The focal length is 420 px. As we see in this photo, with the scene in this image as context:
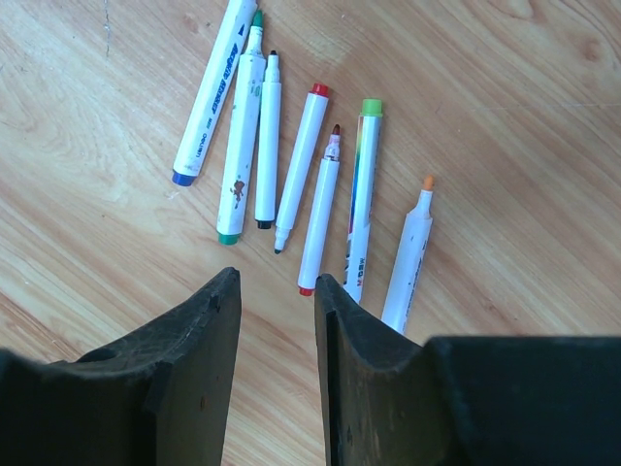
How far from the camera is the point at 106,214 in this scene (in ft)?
0.730

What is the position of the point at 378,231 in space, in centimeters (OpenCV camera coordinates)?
(3.5, -0.1, 21.5)

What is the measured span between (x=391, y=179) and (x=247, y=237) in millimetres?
80

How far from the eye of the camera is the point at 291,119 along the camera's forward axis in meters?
0.203

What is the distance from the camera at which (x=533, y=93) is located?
0.194 m

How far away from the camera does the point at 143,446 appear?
2.35 inches

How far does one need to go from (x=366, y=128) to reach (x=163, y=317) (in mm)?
131

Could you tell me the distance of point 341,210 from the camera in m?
0.213

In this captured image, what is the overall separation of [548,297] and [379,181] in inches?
4.19

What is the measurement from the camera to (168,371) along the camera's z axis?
65 millimetres

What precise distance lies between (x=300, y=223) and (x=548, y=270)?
0.128 meters

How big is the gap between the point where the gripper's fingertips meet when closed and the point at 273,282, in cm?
7.8

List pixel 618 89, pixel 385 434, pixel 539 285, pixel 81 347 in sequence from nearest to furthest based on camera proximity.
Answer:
pixel 385 434 → pixel 618 89 → pixel 539 285 → pixel 81 347

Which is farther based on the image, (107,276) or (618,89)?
(107,276)

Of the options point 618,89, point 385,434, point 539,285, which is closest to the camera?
point 385,434

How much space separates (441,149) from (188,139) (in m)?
0.122

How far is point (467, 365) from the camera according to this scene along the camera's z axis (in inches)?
1.32

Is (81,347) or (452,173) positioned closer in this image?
(452,173)

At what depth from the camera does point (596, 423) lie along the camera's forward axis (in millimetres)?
31

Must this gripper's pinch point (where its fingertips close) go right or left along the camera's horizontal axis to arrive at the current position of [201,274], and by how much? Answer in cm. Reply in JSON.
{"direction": "left", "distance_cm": 4.8}

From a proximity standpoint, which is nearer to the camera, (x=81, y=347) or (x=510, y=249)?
(x=510, y=249)

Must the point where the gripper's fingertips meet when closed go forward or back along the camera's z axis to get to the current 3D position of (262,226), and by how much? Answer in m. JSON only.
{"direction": "forward", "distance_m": 0.061}

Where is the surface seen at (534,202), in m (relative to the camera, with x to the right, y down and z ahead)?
(0.109, -0.015, 0.206)

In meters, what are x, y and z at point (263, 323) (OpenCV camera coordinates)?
(-0.027, 0.051, 0.233)

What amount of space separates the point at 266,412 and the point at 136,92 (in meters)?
0.193

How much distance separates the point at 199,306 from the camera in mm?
105

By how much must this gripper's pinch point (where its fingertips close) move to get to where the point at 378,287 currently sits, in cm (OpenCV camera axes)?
(4.8, 1.2, 7.4)
